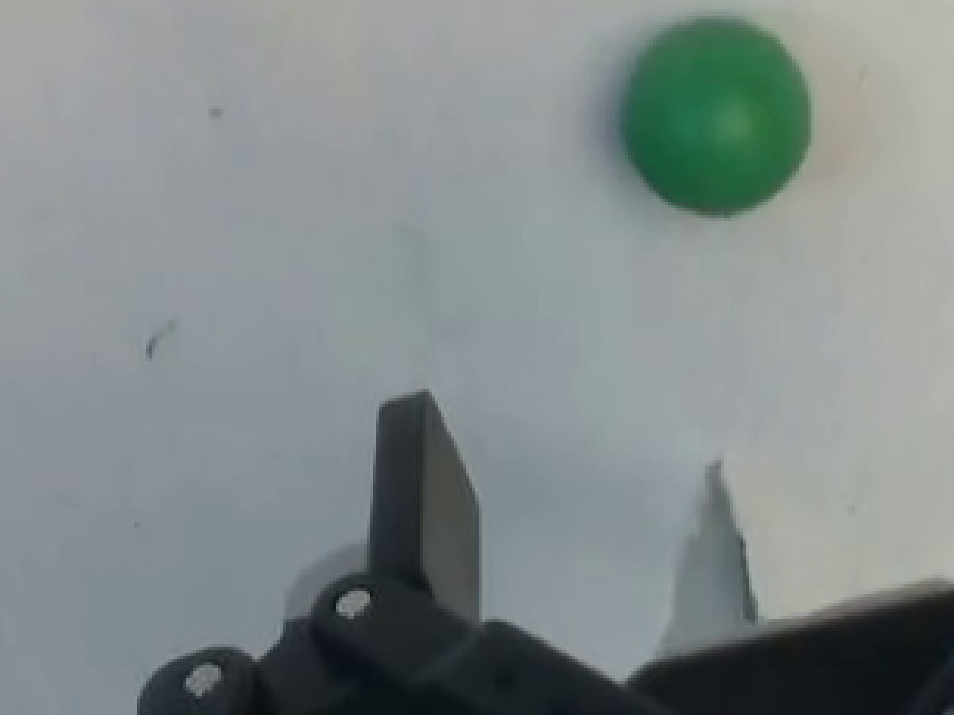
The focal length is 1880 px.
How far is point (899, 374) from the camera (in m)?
0.503
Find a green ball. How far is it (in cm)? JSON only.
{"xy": [713, 104], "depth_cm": 41.7}
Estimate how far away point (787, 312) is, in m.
0.493
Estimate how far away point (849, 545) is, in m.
0.543
